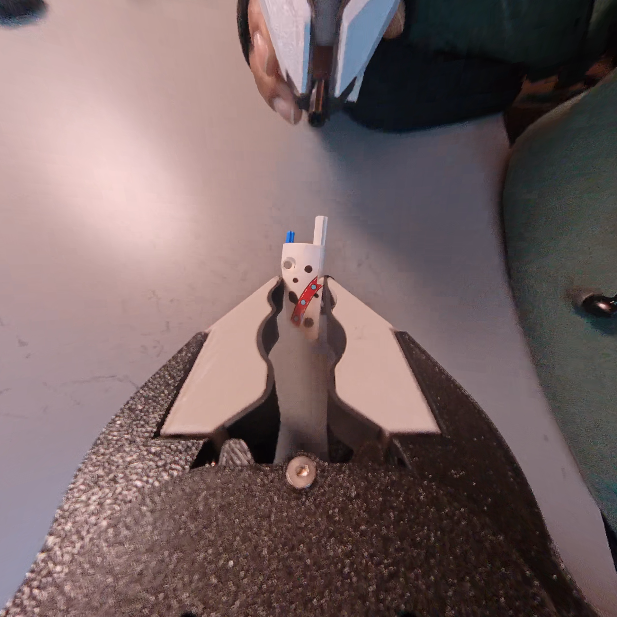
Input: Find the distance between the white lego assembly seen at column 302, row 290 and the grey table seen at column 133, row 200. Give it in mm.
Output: 149 mm.
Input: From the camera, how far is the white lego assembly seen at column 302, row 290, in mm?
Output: 146 mm.
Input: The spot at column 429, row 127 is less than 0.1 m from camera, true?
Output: Nope.
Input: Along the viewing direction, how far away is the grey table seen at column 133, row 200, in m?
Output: 0.190 m.
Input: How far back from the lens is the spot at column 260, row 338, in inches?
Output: 3.7 in.
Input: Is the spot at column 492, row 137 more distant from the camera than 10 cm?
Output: Yep.
